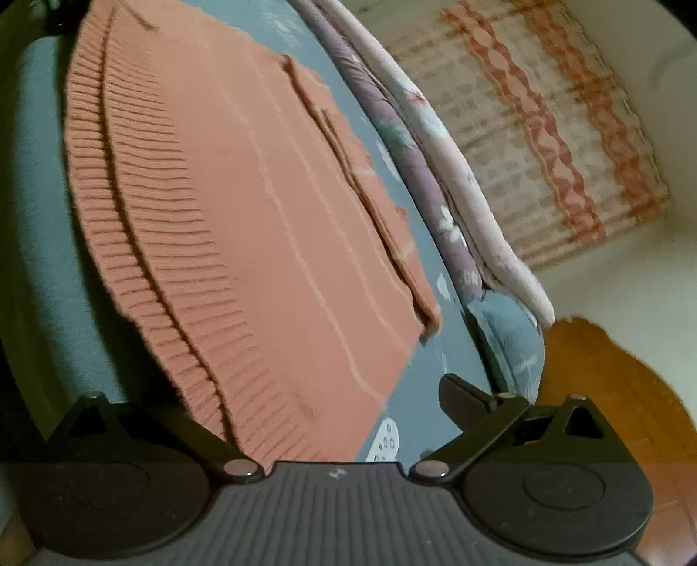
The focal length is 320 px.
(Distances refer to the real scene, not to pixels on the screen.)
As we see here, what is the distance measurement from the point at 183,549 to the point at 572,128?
303.0 cm

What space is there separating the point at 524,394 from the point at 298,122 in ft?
3.20

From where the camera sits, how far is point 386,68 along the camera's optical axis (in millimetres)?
933

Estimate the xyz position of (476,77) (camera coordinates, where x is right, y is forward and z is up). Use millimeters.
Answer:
(1162, 2035, 1844)

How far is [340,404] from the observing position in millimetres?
204

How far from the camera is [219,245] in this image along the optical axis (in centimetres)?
16.2

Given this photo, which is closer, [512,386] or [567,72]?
[512,386]

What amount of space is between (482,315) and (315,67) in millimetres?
803

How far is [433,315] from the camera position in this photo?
433mm

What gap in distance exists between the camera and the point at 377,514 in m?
0.04

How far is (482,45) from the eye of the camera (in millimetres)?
1909

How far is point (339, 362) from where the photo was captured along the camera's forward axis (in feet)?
0.73

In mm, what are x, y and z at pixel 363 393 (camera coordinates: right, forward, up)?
(20, 235, -70)

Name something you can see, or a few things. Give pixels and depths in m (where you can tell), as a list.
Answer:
- salmon-pink knitted sweater (239, 196): 0.195 m
- checked orange-and-cream curtain (544, 130): 1.959 m
- wooden headboard (610, 392)
- blue-grey bedsheet (34, 196)
- blue pillow (509, 340): 0.867 m

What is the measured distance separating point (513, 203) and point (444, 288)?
2.03 metres

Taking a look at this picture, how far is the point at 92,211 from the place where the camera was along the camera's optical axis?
0.318 ft

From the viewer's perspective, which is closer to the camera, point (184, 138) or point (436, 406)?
point (184, 138)

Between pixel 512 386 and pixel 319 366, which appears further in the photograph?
pixel 512 386
